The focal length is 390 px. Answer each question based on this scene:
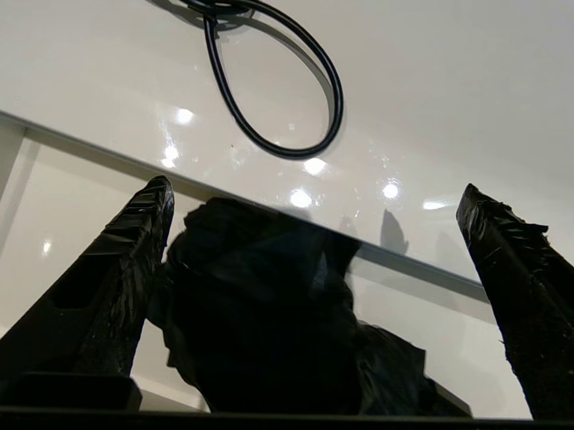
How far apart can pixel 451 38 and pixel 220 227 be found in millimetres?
173

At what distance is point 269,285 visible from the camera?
9.67 inches

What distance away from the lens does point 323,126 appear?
0.646 ft

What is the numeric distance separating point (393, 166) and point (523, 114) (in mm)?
76

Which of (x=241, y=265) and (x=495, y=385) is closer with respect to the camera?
(x=241, y=265)

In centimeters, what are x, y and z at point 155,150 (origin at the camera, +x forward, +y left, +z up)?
(19.2, 6.6, 3.2)

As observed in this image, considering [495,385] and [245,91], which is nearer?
[245,91]

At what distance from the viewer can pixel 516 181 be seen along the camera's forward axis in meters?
0.201

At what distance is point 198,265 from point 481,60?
203 millimetres

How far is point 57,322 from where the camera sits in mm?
70

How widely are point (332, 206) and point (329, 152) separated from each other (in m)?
0.028

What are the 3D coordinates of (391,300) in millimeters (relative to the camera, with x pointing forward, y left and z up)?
(321, -88, -72)

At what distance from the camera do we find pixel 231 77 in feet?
0.641

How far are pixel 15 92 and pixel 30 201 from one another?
159mm

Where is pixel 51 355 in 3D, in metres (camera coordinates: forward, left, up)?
(0.064, 0.040, -0.024)

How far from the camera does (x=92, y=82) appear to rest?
19.1 centimetres

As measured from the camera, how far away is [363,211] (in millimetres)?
197

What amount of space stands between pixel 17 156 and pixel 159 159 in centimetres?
20.6

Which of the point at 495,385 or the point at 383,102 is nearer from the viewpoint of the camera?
the point at 383,102

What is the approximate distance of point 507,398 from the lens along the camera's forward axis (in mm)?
329

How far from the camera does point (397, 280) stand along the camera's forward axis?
12.58 inches
